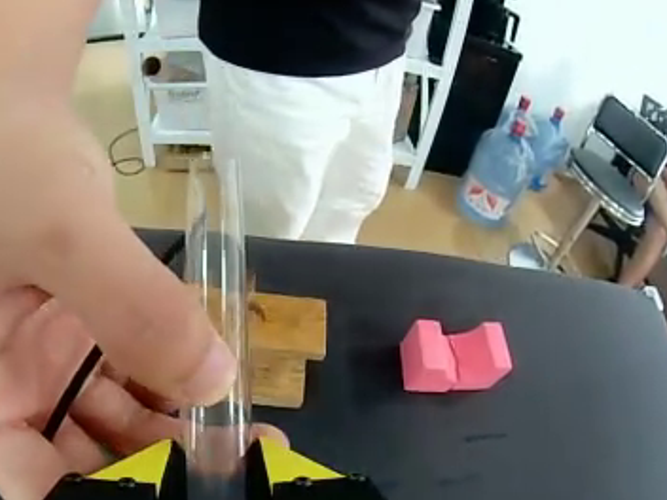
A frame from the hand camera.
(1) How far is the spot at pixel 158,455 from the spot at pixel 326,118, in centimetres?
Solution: Roughly 56.1 cm
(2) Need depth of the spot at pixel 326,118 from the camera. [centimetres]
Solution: Roughly 58.2 cm
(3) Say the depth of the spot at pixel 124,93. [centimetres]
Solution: Roughly 196.9 cm
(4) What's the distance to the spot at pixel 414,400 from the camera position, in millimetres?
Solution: Roughly 291 mm
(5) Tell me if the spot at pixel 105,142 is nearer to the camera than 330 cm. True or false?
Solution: True
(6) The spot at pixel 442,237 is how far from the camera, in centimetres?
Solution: Roughly 160.4 cm
